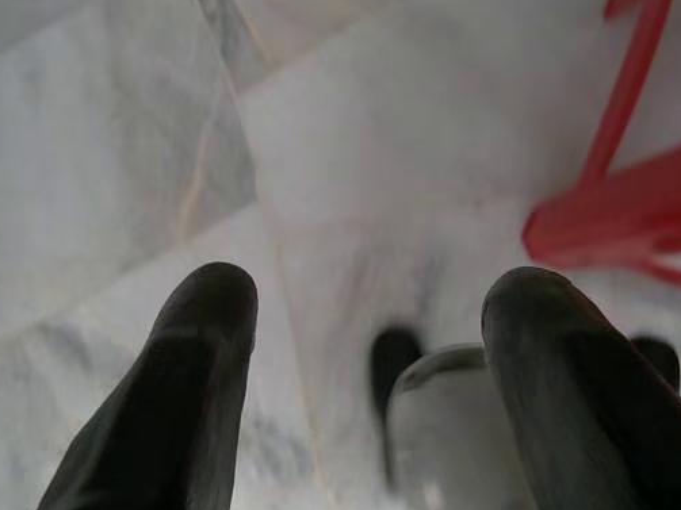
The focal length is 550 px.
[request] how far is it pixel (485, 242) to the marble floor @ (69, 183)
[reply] 51.5 cm
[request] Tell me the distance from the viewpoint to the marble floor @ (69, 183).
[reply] 69.0 cm
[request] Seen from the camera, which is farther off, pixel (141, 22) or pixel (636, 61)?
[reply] pixel (141, 22)
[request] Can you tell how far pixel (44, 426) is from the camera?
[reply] 68.0 cm
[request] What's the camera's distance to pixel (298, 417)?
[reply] 65.8 cm
